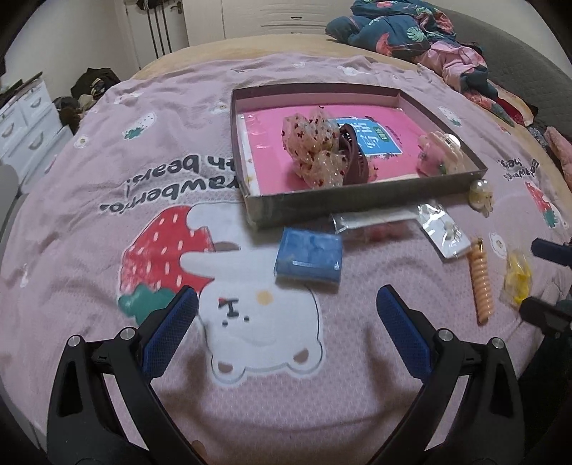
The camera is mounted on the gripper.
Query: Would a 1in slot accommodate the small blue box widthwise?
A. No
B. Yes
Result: A
